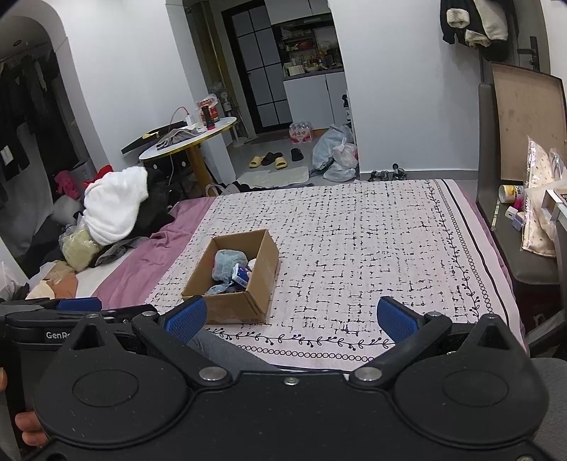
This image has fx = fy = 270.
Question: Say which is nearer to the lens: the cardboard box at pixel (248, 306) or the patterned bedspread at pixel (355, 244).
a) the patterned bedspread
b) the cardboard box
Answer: b

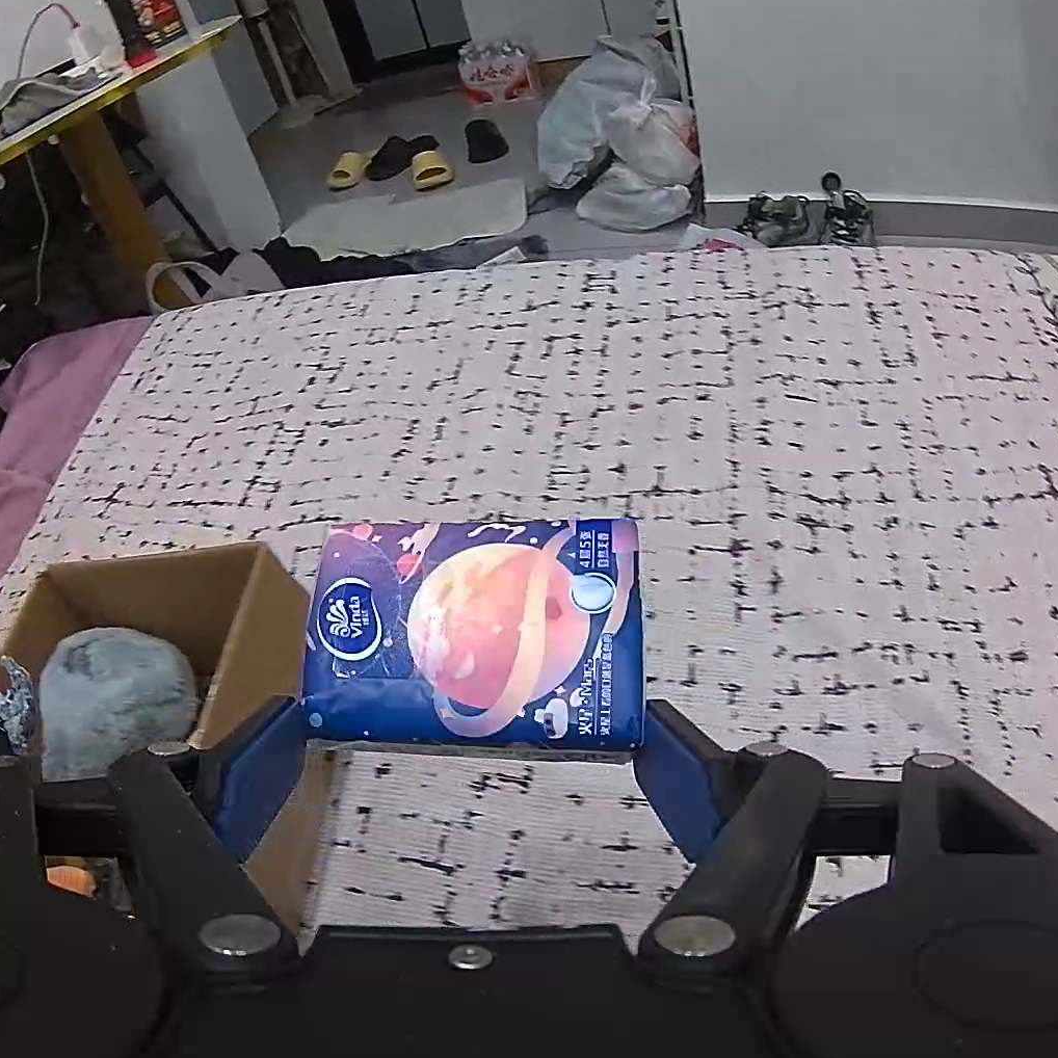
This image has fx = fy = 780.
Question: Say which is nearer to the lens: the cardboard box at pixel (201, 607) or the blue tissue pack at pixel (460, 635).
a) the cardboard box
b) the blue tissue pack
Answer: b

